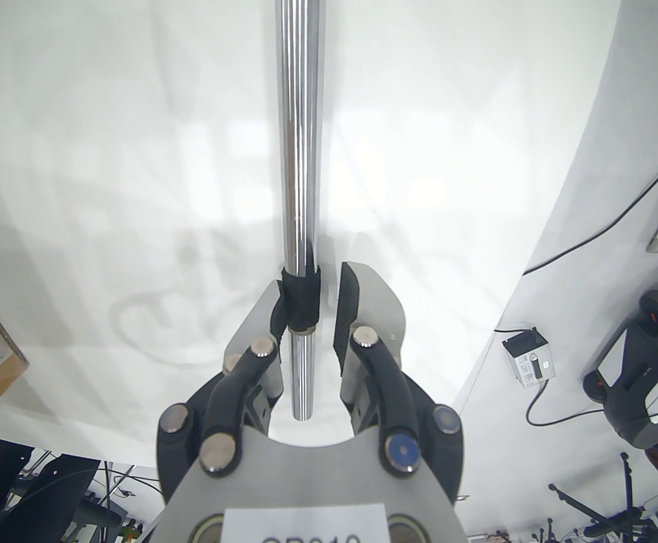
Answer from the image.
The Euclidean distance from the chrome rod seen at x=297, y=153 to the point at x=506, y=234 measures eleven centimetres.
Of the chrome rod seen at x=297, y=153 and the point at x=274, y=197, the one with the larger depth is the point at x=274, y=197.
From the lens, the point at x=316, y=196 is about eleven centimetres away.
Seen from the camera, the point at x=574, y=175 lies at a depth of sixty-seven centimetres.
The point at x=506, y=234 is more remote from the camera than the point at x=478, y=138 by two centimetres.
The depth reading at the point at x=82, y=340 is seventeen centimetres.
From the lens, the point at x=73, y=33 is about eight centimetres away.
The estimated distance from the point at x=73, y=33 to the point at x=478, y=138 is seventeen centimetres.
